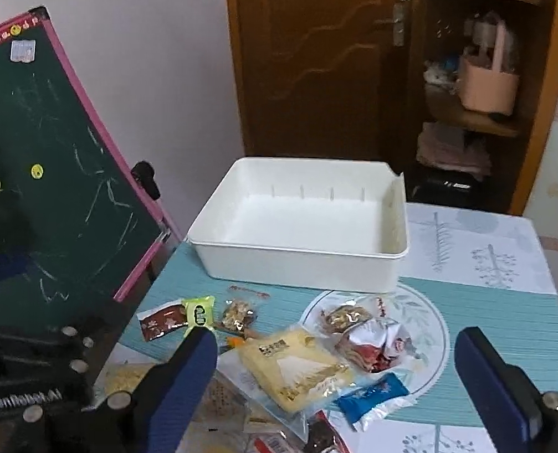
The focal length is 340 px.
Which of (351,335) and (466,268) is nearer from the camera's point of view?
(351,335)

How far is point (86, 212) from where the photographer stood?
66.3 centimetres

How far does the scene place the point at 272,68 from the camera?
1.536 metres

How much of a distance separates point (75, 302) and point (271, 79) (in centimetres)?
135.8

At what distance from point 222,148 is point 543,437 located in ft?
5.568

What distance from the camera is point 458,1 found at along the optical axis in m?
1.008

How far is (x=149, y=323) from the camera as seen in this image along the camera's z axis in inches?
17.96

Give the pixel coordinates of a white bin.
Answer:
(301,243)

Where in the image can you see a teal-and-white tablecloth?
(490, 315)

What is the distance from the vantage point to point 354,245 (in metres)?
0.557

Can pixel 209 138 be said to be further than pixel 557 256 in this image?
Yes

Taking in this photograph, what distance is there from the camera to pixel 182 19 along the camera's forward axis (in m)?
1.126

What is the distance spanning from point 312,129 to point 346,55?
42.5 centimetres

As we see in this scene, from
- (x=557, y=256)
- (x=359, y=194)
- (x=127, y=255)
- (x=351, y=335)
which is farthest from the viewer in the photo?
(x=557, y=256)

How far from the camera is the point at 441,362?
364 millimetres

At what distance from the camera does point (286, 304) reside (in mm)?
475

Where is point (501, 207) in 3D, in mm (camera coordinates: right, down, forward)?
(719, -69, 936)

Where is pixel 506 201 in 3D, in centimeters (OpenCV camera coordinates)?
(70.8, -8.6, 89.0)

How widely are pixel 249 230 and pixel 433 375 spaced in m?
0.398
